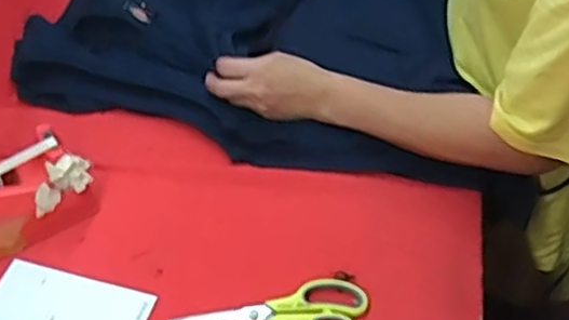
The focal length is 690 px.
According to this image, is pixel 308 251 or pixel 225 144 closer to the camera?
pixel 308 251

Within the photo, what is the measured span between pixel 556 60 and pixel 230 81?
333mm

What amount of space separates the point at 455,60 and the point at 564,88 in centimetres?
21.4

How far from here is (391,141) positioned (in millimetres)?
753

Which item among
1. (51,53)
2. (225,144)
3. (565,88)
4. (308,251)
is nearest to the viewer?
(565,88)

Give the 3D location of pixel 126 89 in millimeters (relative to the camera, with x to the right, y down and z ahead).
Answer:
(-191, -85, 831)

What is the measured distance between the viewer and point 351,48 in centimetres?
87.0

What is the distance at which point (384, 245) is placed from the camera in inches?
27.29

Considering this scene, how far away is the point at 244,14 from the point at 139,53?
0.150 metres

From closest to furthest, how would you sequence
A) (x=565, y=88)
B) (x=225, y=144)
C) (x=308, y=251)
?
(x=565, y=88)
(x=308, y=251)
(x=225, y=144)

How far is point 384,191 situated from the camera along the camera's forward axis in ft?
2.421

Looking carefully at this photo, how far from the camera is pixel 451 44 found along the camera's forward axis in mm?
817

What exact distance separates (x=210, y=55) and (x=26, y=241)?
30.4 cm

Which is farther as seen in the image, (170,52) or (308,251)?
(170,52)

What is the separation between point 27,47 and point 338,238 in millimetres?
480

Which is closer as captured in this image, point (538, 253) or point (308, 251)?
point (308, 251)

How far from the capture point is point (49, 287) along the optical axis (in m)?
0.692

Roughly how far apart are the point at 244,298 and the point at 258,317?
0.028 metres

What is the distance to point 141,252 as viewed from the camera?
2.350ft

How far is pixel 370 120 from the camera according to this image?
2.469 feet

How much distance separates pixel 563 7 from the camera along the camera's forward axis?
578 mm

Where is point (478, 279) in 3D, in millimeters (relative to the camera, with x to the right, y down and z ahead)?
(185, 115, 665)

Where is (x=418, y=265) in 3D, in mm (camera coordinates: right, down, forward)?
(130, 103, 676)
